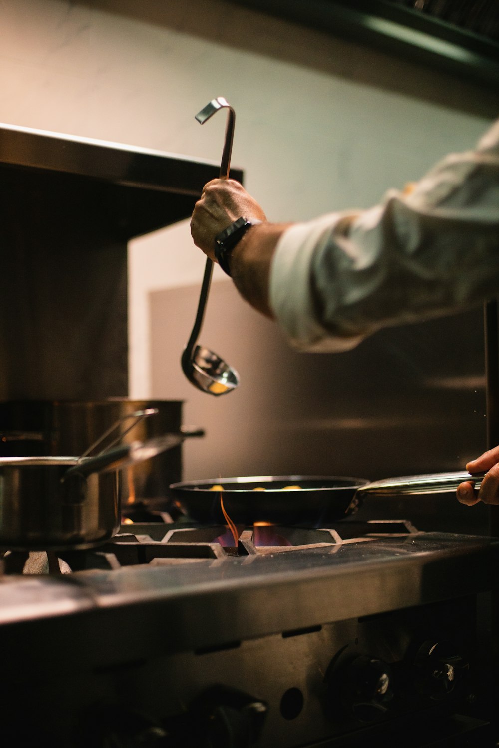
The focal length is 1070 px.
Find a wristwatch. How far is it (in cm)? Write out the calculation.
Position in the image: (231, 241)
Edge pixels: (218, 263), (245, 218)
Size in the image = √((245 - 218)² + (263 - 218)²) = 52 px
Physical size ≈ 4.8 cm
Depth = focal length · physical size / size in the image = 1070 · 4.8 / 52 = 98.8 cm
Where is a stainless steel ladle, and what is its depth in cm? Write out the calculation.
Position in the image: (197, 354)
Edge pixels: (206, 390), (221, 96)
Size in the image = √((221 - 206)² + (390 - 96)²) = 294 px
Physical size ≈ 34.8 cm
Depth = focal length · physical size / size in the image = 1070 · 34.8 / 294 = 126.7 cm
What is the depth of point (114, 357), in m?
1.583
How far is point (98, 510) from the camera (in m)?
0.946
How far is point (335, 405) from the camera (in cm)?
148.7
